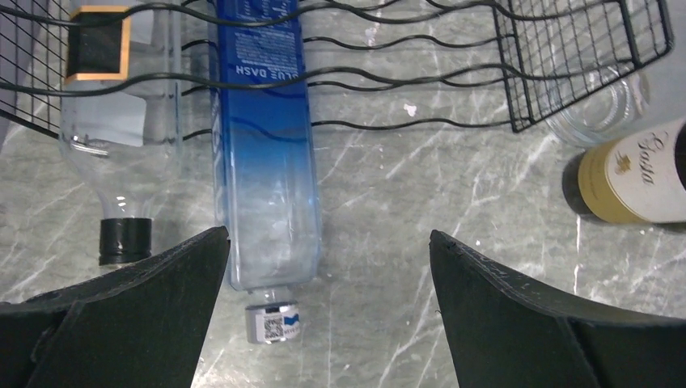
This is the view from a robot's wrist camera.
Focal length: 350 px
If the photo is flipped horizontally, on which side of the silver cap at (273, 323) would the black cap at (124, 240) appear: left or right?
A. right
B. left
A. right
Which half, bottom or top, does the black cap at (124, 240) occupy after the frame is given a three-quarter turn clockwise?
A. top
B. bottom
B. bottom
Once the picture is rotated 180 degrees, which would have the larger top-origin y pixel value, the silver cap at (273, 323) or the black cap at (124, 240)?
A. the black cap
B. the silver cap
A. the black cap
